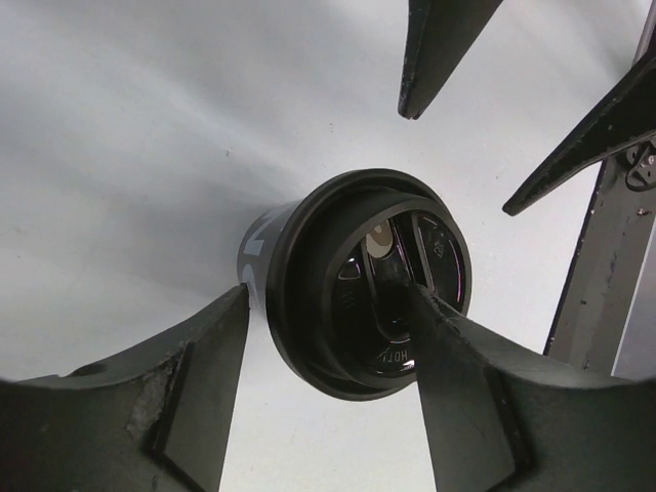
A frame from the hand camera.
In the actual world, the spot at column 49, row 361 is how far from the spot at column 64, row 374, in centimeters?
Close to 1 centimeter.
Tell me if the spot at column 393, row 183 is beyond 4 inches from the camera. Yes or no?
Yes
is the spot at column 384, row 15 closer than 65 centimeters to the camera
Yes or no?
Yes
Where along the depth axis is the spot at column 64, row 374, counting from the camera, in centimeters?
Roughly 19 centimeters.
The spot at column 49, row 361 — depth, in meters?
Maybe 0.19 meters.
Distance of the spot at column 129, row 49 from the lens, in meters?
0.19 meters.
